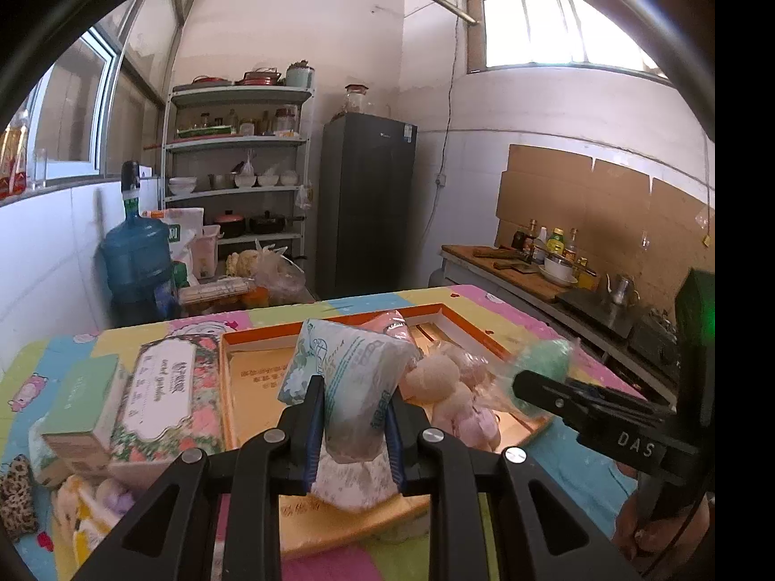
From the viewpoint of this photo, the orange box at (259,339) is 287 mm away.
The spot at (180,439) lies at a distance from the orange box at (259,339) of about 168 mm.
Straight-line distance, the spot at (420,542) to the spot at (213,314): 376 mm.
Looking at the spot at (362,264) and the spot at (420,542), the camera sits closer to the spot at (420,542).
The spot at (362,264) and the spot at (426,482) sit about 1945 mm from each other.
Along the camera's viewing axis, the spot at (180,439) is 125 mm out.
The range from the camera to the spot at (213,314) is 368 mm.
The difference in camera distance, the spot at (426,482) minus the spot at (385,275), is -2035 mm.
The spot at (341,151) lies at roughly 1546 mm from the camera.
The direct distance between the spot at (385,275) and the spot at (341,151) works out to 983 mm.
